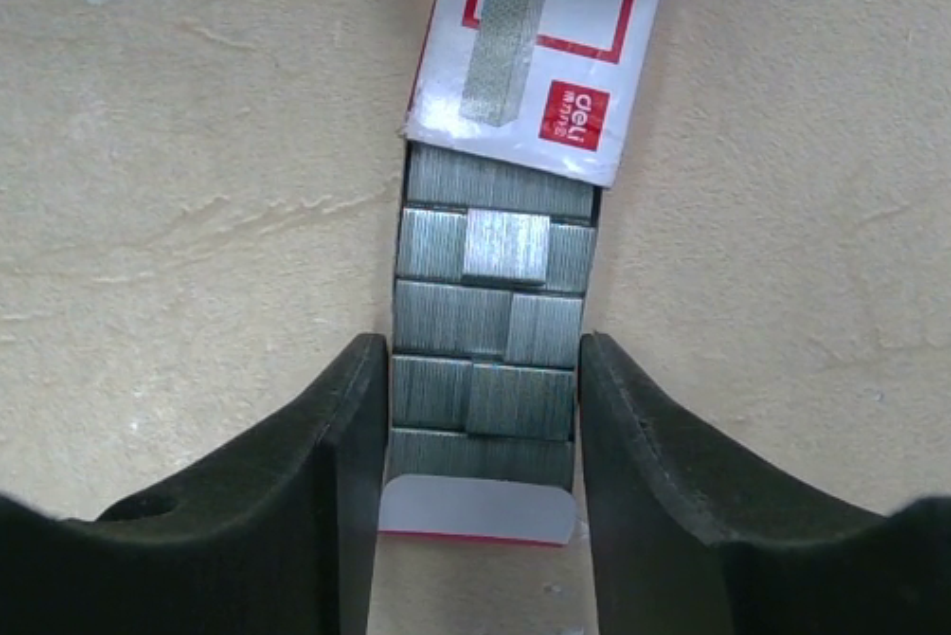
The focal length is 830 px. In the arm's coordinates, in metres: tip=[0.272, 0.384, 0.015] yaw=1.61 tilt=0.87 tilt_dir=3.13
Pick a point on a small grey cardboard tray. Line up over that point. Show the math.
Small grey cardboard tray: at (480, 508)
Going straight down, the gripper lands at: (483, 349)
Gap right in the image ≈ -0.001 m
Gap up in the image ≈ -0.028 m
Image right, in the arm's axes = (cos(yaw), sin(yaw)) = (cos(1.61), sin(1.61)) = (-0.039, 0.999)
Image up, in the arm's axes = (-sin(yaw), cos(yaw)) = (-0.999, -0.039)
Move = gap right × image right + gap up × image up = -0.001 × (-0.039, 0.999) + (-0.028) × (-0.999, -0.039) = (0.028, 0.000) m
Goal = tip + move = (0.272, 0.384) + (0.028, 0.000) = (0.300, 0.384) m
Distance to move = √(0.028² + 0.000²) = 0.028 m
Lined up before the move (within 0.02 m)? 0.028 ≥ 0.02, so no
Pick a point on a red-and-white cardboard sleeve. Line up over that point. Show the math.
Red-and-white cardboard sleeve: at (537, 6)
Going straight down, the gripper lands at: (483, 349)
Gap right in the image ≈ 0.008 m
Gap up in the image ≈ 0.059 m
Image right, in the arm's axes = (cos(yaw), sin(yaw)) = (cos(1.61), sin(1.61)) = (-0.039, 0.999)
Image up, in the arm's axes = (-sin(yaw), cos(yaw)) = (-0.999, -0.039)
Move = gap right × image right + gap up × image up = 0.008 × (-0.039, 0.999) + 0.059 × (-0.999, -0.039) = (-0.059, 0.006) m
Goal = tip + move = (0.272, 0.384) + (-0.059, 0.006) = (0.213, 0.390) m
Distance to move = √((-0.059)² + 0.006²) = 0.059 m
Lined up before the move (within 0.02 m)? 0.059 ≥ 0.02, so no
